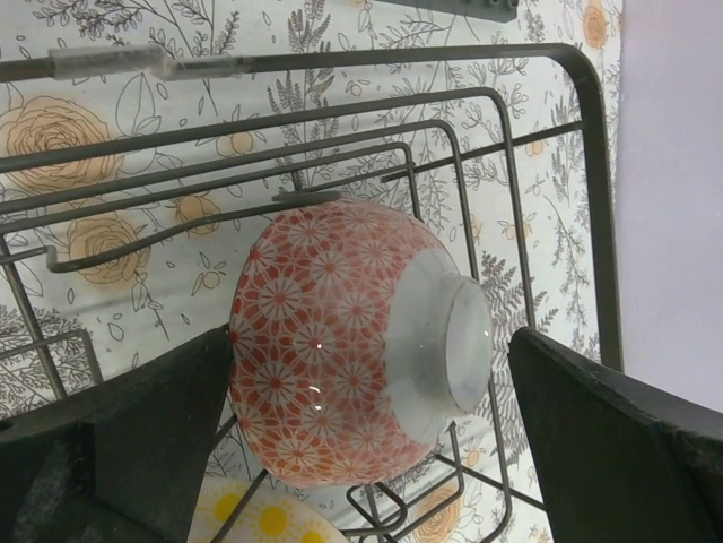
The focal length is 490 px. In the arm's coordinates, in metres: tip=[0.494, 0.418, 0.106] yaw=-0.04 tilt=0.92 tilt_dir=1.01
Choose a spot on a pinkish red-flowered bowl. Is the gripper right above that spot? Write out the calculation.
Pinkish red-flowered bowl: at (351, 341)
Spot straight below the gripper: (369, 337)
Gap right in the picture ≈ -0.007 m
Gap up in the picture ≈ 0.000 m
Picture right, in the arm's axes = (cos(yaw), sin(yaw)) = (cos(-0.04), sin(-0.04)) = (0.999, -0.040)
Picture up, in the arm's axes = (-sin(yaw), cos(yaw)) = (0.040, 0.999)
Move = gap right · picture right + gap up · picture up = -0.007 · (0.999, -0.040) + 0.000 · (0.040, 0.999) = (-0.007, 0.000) m
Target = tip + move = (0.494, 0.418) + (-0.007, 0.000) = (0.487, 0.418) m
Length of the move = √((-0.007)² + 0.000²) = 0.007 m
Lined up (within 0.02 m)? 0.007 < 0.02, so yes
